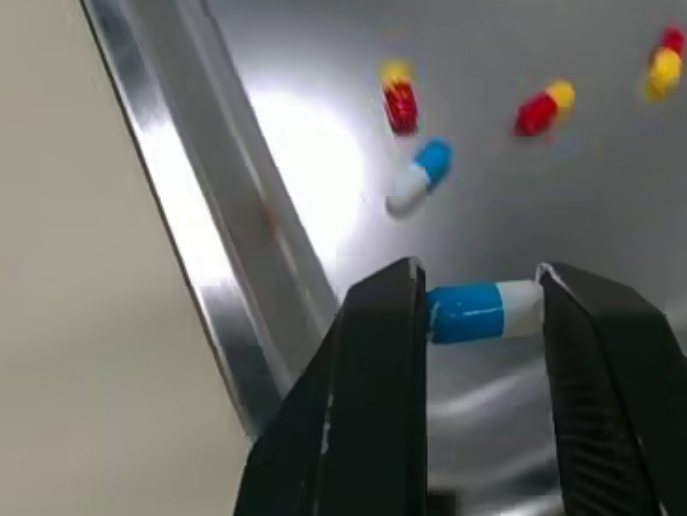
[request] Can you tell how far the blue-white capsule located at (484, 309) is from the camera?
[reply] The camera is 9.8 cm from the blue-white capsule located at (484, 309).
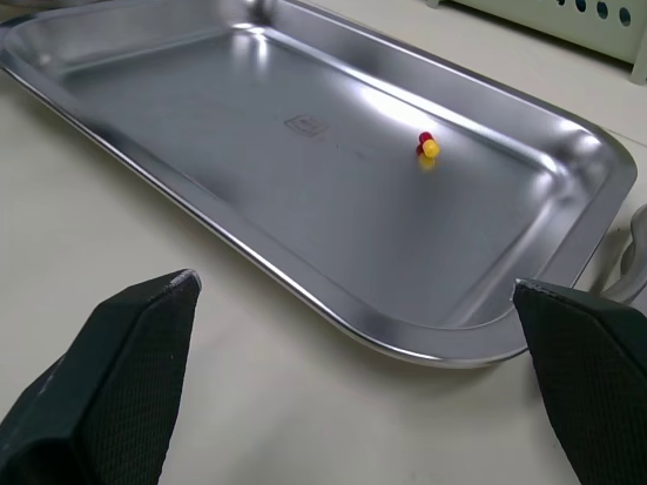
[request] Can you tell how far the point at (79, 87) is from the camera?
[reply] The camera is 25.6 cm from the point at (79, 87).
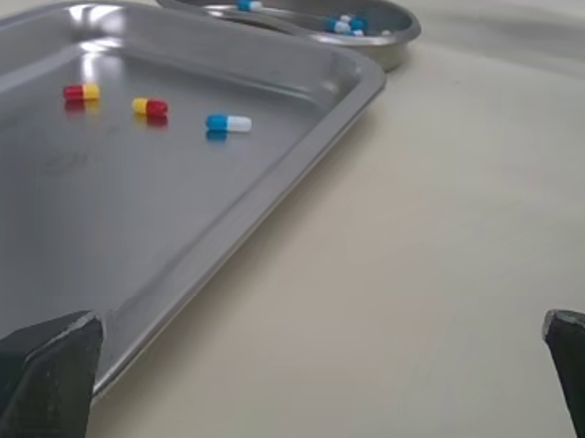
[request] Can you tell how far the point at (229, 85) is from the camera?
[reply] The camera is 37.3 cm from the point at (229, 85).
